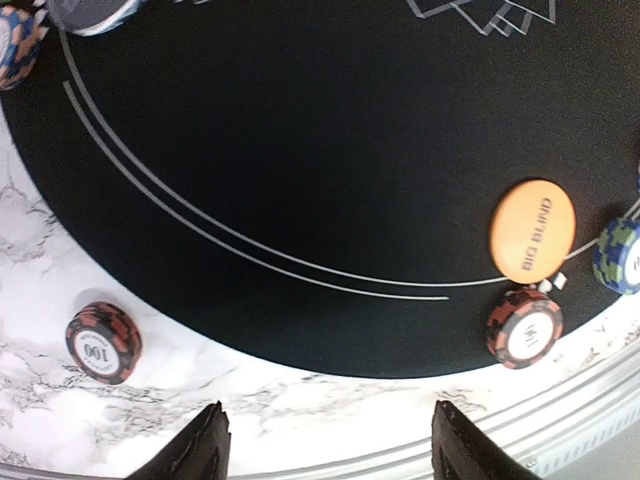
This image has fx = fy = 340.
1. Does the hand's line of travel pass the orange disc at (533,230) at a distance of 2 inches or less?
no
2. The orange disc at (533,230) — how far ahead of the fingertips along the approach axis (inches)?
~2.5 inches
